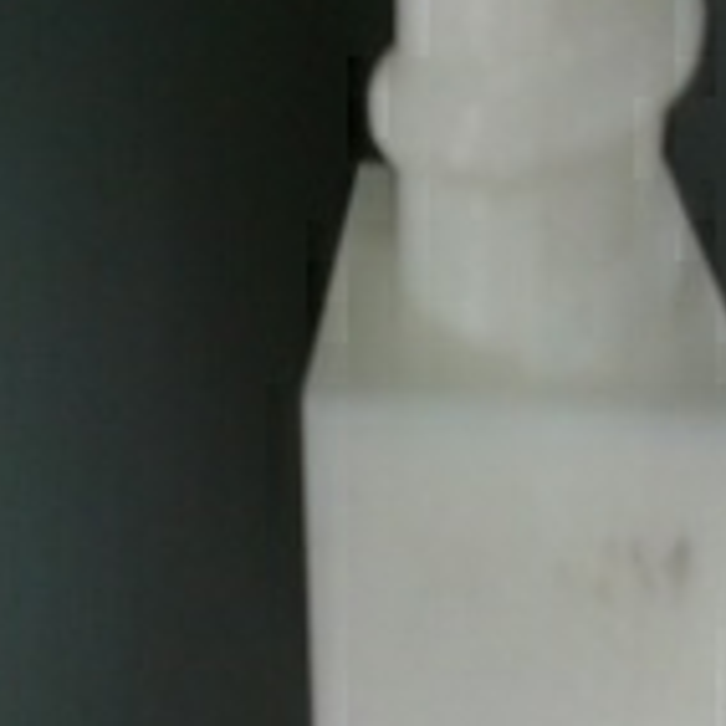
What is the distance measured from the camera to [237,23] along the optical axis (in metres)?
0.11

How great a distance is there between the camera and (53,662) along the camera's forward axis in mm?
126

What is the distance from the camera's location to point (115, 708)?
0.412 feet

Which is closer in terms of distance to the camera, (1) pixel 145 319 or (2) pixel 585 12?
(2) pixel 585 12

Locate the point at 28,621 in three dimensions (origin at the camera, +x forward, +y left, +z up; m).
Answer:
(0.125, 0.050, -0.022)

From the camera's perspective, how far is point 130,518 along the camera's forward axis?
0.12 metres

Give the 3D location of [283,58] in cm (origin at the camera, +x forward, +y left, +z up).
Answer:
(10.7, 1.0, 2.2)

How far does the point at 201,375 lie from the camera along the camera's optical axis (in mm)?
116

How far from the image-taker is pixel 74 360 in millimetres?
117

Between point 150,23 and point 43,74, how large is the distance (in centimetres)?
1.5

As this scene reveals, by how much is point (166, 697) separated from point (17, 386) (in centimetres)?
3.3

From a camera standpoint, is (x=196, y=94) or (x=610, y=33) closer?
(x=610, y=33)

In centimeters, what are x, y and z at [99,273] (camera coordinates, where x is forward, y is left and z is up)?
(11.5, 3.6, 0.7)

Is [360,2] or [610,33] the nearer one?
[610,33]

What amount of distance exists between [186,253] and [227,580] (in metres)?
0.03

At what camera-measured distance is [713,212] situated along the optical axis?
0.10 m

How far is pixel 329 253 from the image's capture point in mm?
111

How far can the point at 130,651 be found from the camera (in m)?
0.12

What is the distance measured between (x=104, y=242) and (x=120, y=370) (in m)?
0.01

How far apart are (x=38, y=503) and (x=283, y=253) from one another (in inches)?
1.67

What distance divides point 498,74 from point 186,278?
63mm
